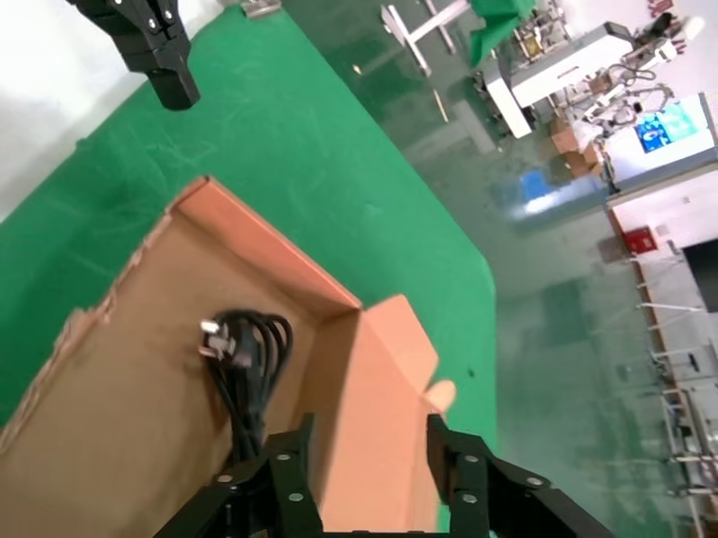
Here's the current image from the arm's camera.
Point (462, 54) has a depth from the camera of 359 cm.
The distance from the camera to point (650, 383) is 438 cm.
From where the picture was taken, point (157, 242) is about 32 cm away.
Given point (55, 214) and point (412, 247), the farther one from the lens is point (412, 247).
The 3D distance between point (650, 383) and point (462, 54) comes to 367 cm.
